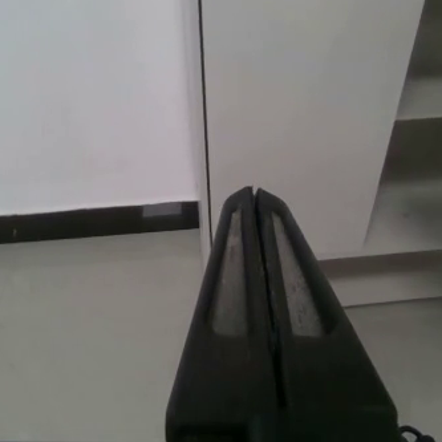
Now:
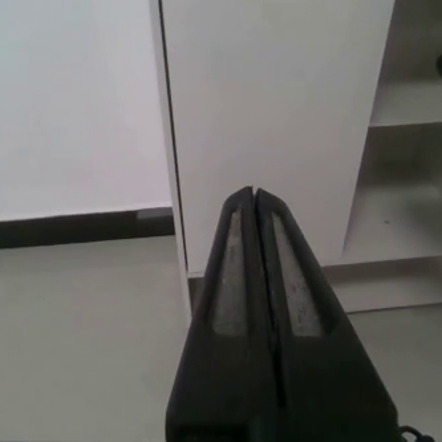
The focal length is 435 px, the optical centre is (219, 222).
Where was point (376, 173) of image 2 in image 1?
[394, 168]
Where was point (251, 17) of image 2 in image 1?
[285, 12]
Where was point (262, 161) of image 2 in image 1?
[289, 153]
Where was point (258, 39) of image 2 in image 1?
[291, 33]
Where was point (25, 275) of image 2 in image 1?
[47, 267]
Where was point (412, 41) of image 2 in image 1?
[431, 37]
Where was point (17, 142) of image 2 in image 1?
[41, 136]
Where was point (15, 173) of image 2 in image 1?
[38, 166]
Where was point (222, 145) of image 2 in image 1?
[252, 138]
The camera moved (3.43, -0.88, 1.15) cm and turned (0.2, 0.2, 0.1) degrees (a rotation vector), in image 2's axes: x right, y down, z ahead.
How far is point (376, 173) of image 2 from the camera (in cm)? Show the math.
Match in image 1: (394, 168)
Lens distortion: small
With the camera's turn undone = (394, 168) rotated by (-0.2, -0.2, -0.1) degrees = (392, 169)
Shift in x = 392 - 376 = 16 px
Pixels from centre = 392 - 219 = 173 px
Depth = (focal length * move right - pixels from centre * move ahead) / shift = (435 * 3.43 - 173 * 1.15) / 16 = (1492.05 - 198.95) / 16 = 1293.1 / 16 = 80.8 cm
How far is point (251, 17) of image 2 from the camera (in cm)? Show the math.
Match in image 1: (285, 12)
Lens distortion: small
With the camera's turn undone = (285, 12) rotated by (-0.2, -0.2, -0.1) degrees = (283, 14)
Shift in x = 283 - 251 = 32 px
Pixels from centre = 283 - 219 = 64 px
Depth = (focal length * move right - pixels from centre * move ahead) / shift = (435 * 3.43 - 64 * 1.15) / 32 = (1492.05 - 73.6) / 32 = 1418.45 / 32 = 44.3 cm
